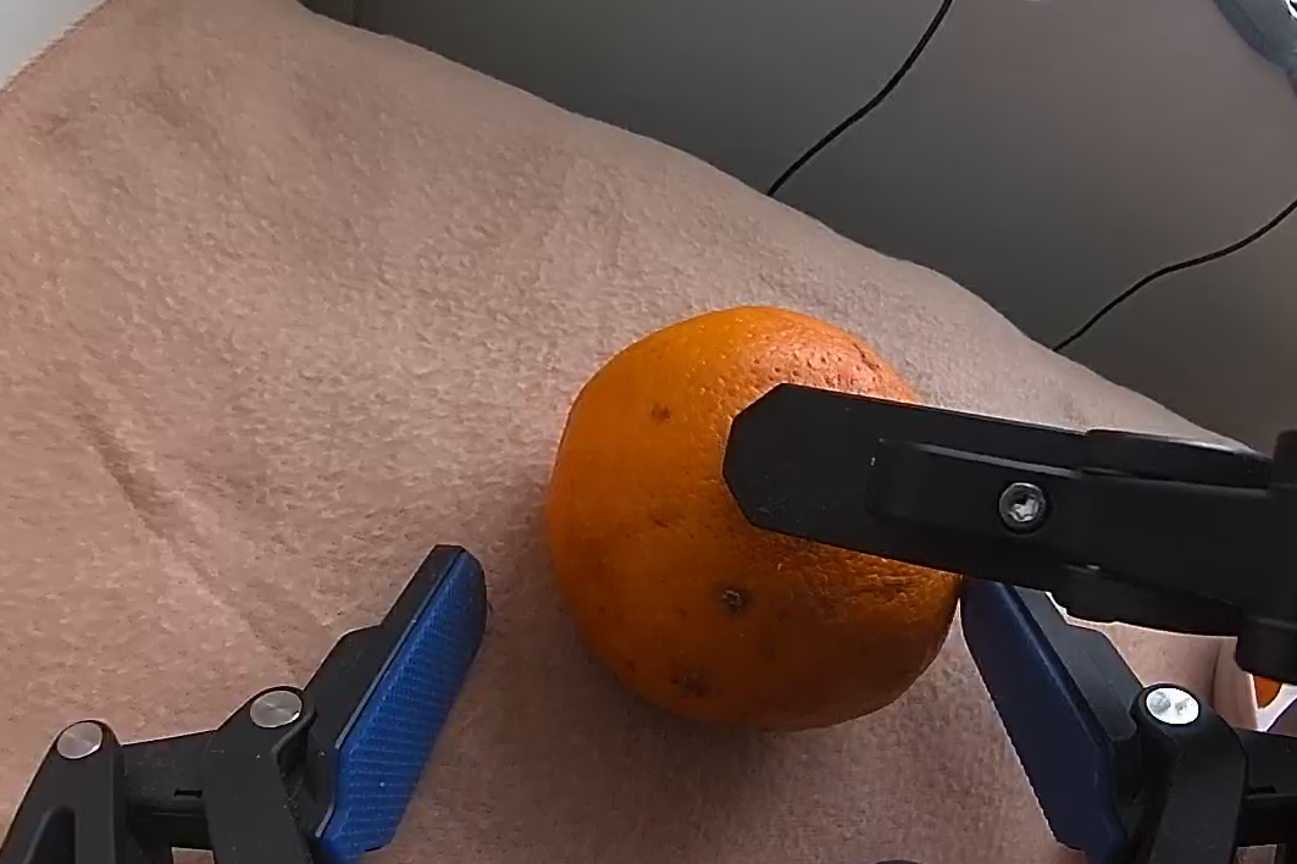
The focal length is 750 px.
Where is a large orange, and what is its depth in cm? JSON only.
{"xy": [721, 620], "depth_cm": 9.7}
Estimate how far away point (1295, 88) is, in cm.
33.0
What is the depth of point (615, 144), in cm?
20.6
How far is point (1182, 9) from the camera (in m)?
0.30
